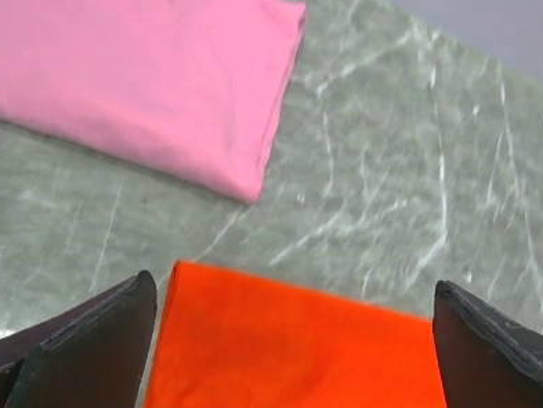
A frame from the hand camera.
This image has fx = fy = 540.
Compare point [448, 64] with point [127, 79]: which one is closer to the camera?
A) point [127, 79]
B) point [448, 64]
A
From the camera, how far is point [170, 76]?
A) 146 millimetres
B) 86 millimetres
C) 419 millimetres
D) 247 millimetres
C
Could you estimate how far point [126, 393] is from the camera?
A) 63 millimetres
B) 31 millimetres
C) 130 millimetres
C
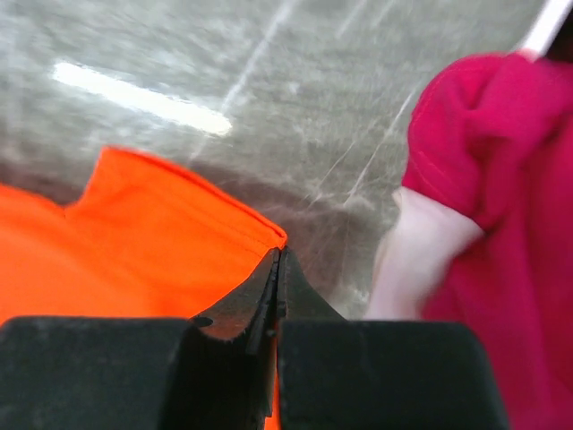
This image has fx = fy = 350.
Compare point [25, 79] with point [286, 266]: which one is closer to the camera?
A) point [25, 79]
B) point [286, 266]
B
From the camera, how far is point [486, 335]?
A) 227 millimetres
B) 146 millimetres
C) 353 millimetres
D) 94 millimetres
B
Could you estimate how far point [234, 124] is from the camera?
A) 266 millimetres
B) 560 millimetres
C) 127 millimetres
A
